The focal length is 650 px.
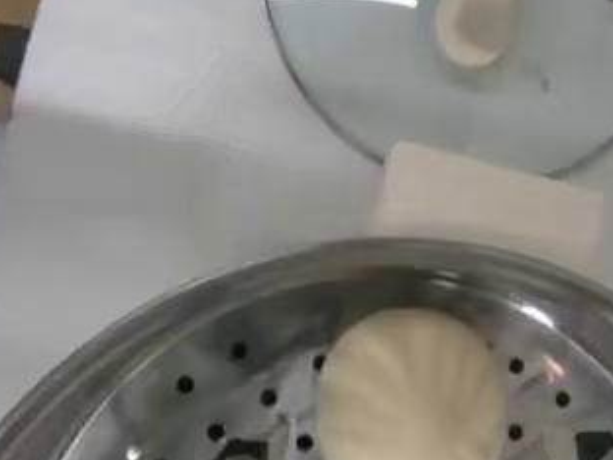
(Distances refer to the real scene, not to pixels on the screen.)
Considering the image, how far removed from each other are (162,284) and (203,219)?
0.154 feet

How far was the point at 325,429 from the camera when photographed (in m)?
0.23

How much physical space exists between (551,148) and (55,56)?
314mm

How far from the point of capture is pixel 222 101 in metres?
0.43

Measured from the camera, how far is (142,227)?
1.369 feet

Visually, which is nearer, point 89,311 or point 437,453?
point 437,453

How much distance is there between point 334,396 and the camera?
8.85 inches

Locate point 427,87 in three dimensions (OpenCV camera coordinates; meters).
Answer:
(0.078, -0.090, 0.415)

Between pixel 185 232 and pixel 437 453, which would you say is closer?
pixel 437 453

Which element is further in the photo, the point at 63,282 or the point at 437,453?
the point at 63,282

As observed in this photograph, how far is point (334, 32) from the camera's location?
42.6cm

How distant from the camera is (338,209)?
40.0 cm

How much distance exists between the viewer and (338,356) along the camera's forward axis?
0.23 meters

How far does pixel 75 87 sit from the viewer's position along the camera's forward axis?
431 mm

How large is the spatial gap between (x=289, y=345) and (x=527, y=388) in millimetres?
100

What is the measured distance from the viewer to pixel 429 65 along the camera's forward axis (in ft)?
1.37

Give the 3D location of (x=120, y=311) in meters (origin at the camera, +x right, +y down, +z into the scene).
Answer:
(-0.111, 0.050, 0.411)

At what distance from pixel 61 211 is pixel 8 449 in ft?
0.81

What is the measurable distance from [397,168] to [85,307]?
0.27 metres

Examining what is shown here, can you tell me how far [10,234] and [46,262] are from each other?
27 millimetres

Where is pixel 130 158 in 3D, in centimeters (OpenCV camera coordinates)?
(-10.6, -4.3, 42.4)
